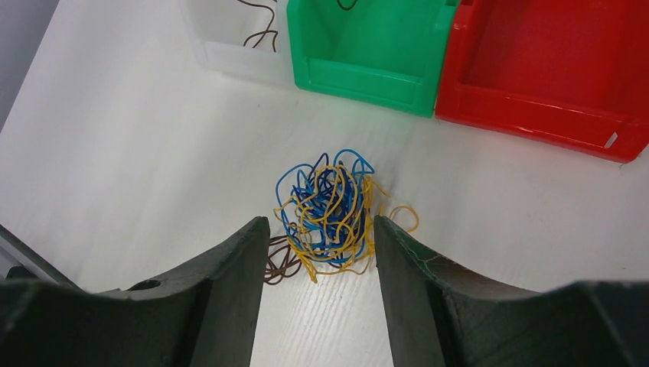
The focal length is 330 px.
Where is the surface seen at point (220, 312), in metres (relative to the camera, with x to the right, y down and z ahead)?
(-0.025, 0.031, 0.081)

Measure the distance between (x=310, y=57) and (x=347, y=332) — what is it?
226 millimetres

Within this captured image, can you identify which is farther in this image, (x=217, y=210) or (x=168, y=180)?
(x=168, y=180)

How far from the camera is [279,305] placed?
0.953 ft

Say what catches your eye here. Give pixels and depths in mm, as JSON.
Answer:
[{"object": "green bin", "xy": [367, 53], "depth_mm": 302}]

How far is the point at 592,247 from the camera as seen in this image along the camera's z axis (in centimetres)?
21.8

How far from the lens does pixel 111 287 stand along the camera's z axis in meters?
0.368

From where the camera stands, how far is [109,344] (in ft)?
0.148

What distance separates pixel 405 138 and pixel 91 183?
38.4 centimetres

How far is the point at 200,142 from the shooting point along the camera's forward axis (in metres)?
0.357

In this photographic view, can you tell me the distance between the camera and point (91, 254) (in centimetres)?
38.9

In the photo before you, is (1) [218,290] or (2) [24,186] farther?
(2) [24,186]

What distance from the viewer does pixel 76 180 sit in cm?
42.2

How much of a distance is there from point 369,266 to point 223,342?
0.648 ft

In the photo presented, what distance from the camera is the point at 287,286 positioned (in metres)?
0.291

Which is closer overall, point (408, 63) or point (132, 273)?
point (408, 63)

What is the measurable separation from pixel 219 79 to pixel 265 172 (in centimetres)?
12.8

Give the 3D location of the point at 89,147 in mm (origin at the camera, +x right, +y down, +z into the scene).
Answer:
(-302, -48, 424)
